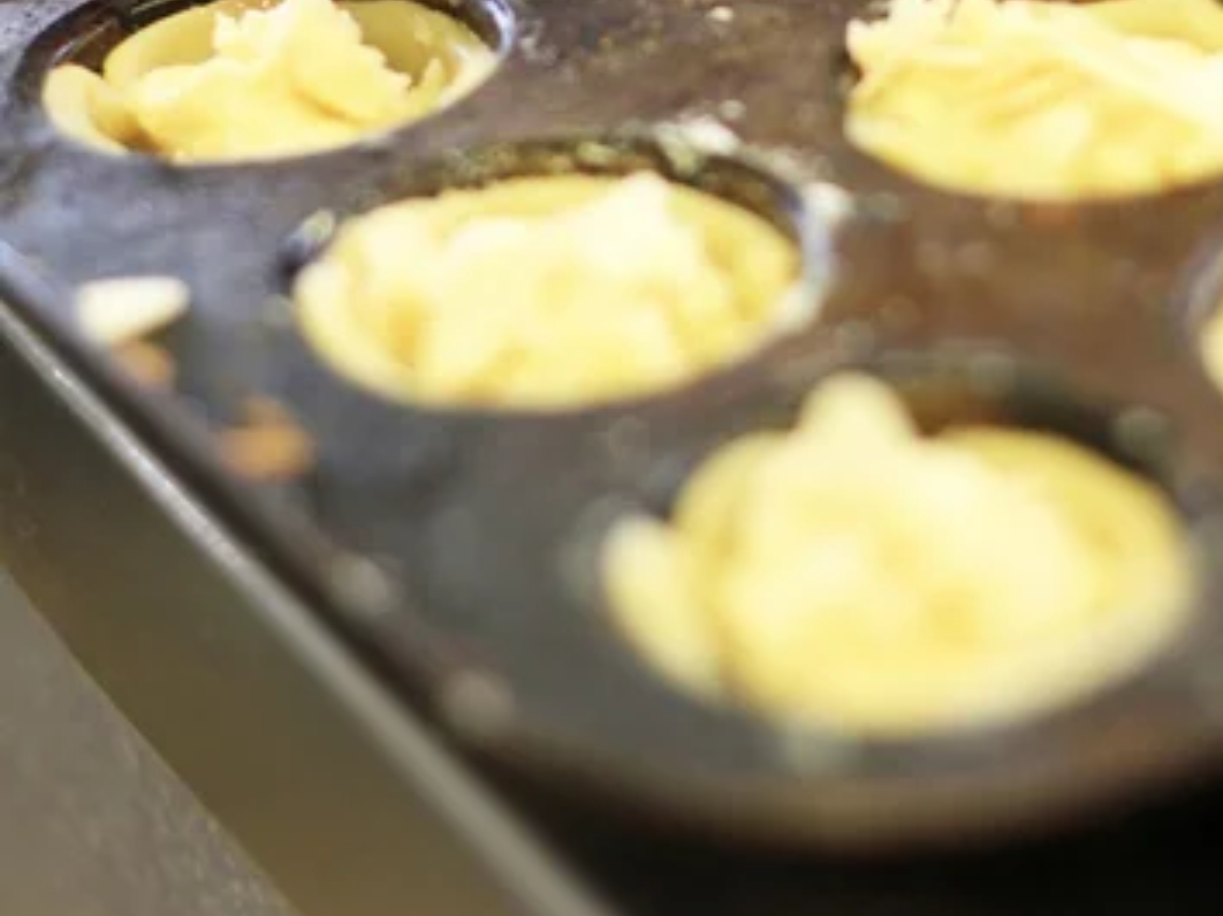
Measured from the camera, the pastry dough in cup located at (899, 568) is 13.5 in away.
